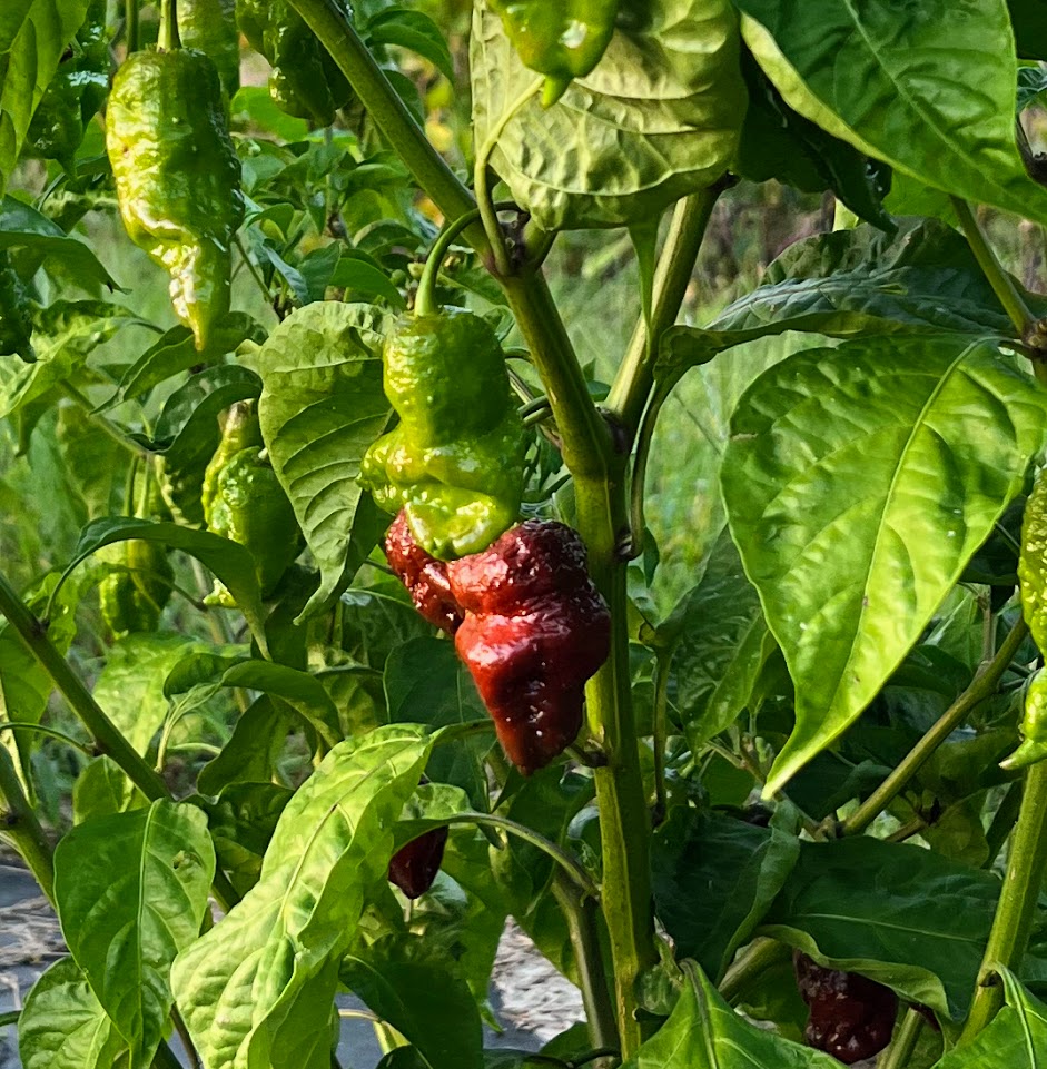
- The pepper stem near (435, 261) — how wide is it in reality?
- 0.003 metres
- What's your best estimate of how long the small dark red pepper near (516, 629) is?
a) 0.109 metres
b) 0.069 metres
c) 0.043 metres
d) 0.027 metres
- b)
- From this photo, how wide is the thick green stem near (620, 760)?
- 0.011 metres
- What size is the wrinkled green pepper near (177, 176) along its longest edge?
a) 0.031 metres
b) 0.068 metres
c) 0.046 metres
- b)
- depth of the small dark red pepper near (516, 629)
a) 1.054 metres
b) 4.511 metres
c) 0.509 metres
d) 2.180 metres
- c)
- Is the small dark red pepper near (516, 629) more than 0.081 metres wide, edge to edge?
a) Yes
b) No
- b)
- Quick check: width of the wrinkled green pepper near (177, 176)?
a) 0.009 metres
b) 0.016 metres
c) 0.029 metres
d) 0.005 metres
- c)
